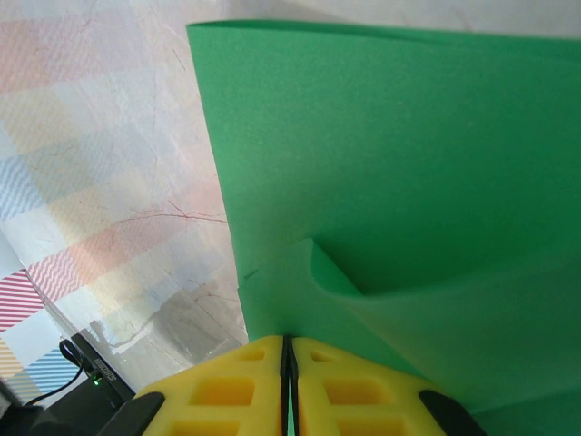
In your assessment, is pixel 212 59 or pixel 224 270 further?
pixel 224 270

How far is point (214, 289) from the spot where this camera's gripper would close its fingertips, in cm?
3.3

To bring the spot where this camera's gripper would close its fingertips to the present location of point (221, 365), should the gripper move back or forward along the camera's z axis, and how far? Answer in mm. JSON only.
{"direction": "back", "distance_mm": 19}

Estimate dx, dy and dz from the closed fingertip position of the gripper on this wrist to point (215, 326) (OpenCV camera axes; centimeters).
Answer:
(-2.6, 0.3, 3.3)

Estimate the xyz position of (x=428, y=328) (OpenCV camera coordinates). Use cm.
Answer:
(2.3, 1.8, 5.9)

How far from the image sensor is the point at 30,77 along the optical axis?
0.13m

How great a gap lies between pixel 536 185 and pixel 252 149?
45 mm

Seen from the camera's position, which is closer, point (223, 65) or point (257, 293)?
point (223, 65)

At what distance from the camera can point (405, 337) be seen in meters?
0.06

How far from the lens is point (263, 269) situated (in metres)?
0.08

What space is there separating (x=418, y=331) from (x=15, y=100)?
191 mm

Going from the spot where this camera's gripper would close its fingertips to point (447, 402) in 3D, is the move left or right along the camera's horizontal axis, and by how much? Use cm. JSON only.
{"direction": "right", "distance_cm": 2.6}

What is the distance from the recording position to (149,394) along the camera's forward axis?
6.3 centimetres

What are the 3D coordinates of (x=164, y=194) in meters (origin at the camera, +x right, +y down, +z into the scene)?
(-0.035, -0.007, 0.104)

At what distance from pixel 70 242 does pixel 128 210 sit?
126 millimetres

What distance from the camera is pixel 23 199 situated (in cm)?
27.1

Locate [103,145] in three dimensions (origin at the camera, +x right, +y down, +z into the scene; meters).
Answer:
(-0.061, -0.024, 0.117)

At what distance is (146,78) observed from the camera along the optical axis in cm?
8.2

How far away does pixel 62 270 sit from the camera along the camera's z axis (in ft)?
0.99

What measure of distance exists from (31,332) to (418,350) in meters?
0.75

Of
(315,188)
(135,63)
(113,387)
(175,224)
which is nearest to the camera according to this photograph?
(315,188)

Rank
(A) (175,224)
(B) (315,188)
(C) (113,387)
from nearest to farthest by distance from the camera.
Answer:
(B) (315,188) < (A) (175,224) < (C) (113,387)

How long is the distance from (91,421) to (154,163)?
400 millimetres

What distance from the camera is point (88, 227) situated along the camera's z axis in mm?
178

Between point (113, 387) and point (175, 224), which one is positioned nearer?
point (175, 224)

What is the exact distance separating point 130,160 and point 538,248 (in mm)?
105

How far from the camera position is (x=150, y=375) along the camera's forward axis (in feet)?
0.85
